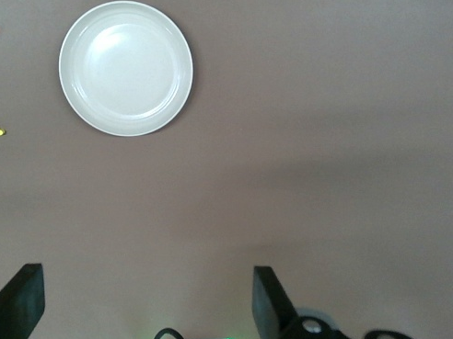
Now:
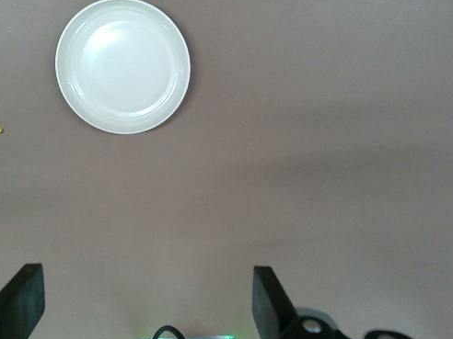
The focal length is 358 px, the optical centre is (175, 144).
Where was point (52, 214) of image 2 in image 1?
[54, 216]
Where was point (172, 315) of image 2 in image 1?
[173, 318]
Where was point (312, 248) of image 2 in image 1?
[313, 251]
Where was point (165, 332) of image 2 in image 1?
[165, 334]
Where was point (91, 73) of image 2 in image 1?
[94, 75]
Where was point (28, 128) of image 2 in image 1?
[30, 129]
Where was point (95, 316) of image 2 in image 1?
[96, 318]
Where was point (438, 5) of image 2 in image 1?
[439, 11]
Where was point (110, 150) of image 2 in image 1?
[113, 152]
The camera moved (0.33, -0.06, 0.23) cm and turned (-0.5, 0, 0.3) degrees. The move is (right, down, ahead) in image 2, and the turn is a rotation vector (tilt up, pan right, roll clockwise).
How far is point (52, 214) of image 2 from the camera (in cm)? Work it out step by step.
Same point in image 1: (54, 216)
Lens distortion: small
With the camera's turn undone = (54, 216) rotated by (0.5, 0, -0.3) degrees = (55, 213)
Shift in x = 55 - 52 = 3 px, too small to triangulate
Estimated depth ≈ 62.1 cm
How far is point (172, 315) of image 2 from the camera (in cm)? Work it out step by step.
Same point in image 1: (173, 318)
Lens distortion: small
With the camera's turn undone = (173, 318) rotated by (0.5, 0, -0.3) degrees = (174, 314)
Shift in x = 174 - 172 = 2 px, too small to triangulate
Estimated depth ≈ 67.6 cm
